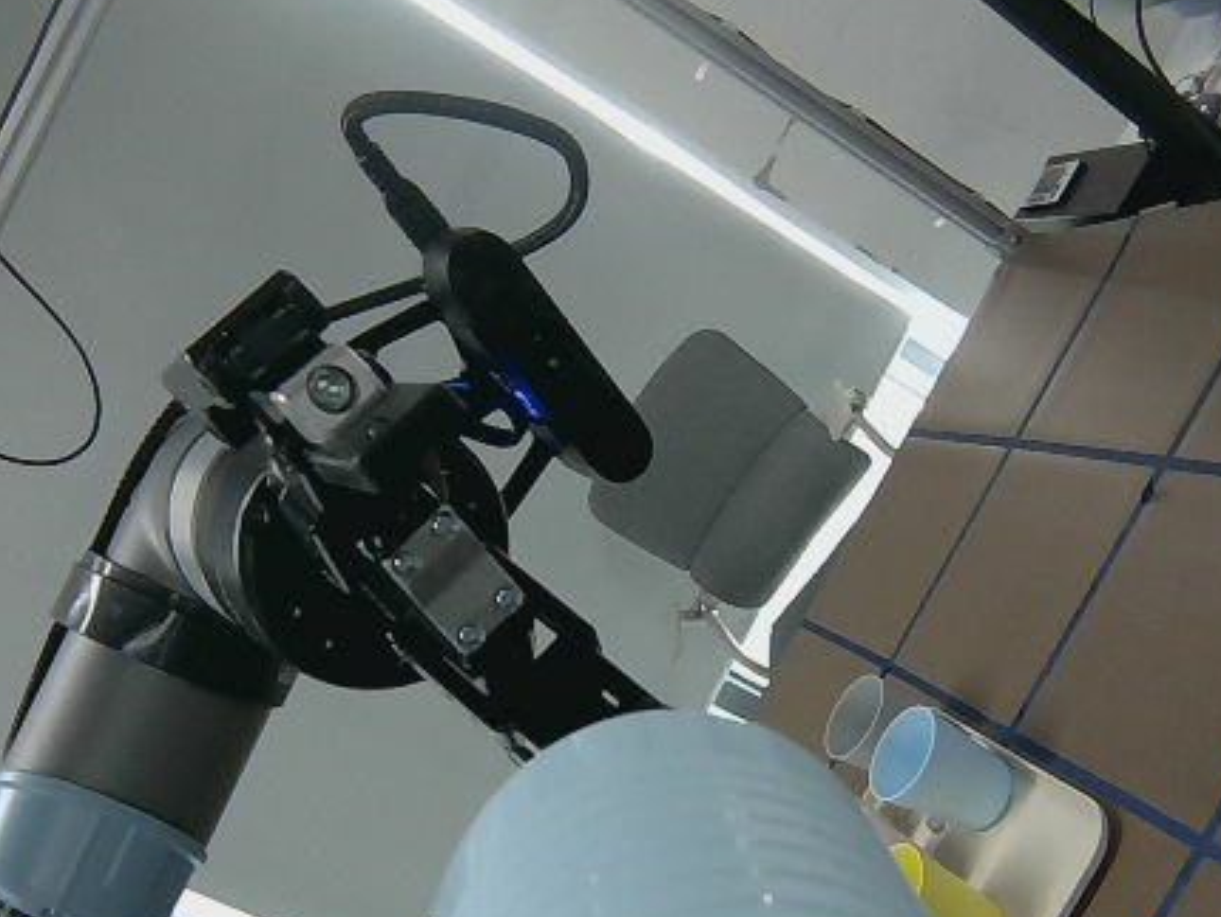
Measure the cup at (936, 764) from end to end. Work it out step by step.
Physical size ≈ 10.2 cm
Edges: (879, 744), (1010, 791)
Apparent size = √((1010 − 879)² + (791 − 744)²) = 139 px
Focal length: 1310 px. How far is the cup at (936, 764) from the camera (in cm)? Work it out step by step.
Depth = focal length × physical size / apparent size = 1310 × 10.2 / 139 = 96.1 cm
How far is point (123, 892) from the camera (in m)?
0.45
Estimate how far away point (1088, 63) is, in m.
1.15
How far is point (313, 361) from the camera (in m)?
0.27
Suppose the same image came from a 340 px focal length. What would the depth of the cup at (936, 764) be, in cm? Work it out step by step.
Depth = focal length × physical size / apparent size = 340 × 10.2 / 139 = 24.9 cm
